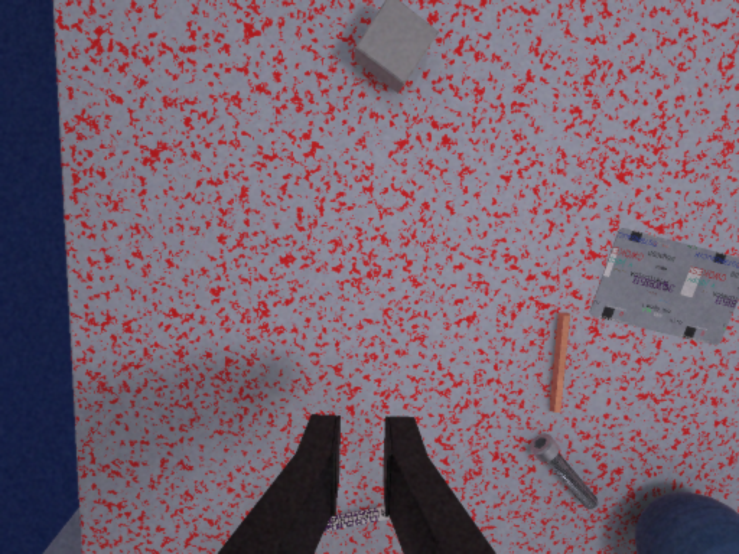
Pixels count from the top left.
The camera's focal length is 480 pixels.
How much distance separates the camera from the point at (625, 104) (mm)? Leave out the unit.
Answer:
257
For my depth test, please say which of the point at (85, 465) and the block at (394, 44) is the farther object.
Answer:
point at (85, 465)
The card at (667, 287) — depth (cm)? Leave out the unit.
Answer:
28.0
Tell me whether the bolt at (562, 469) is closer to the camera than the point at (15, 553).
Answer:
Yes
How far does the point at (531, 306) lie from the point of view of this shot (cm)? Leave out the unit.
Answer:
27.9
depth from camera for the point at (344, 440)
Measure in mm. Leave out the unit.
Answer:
291
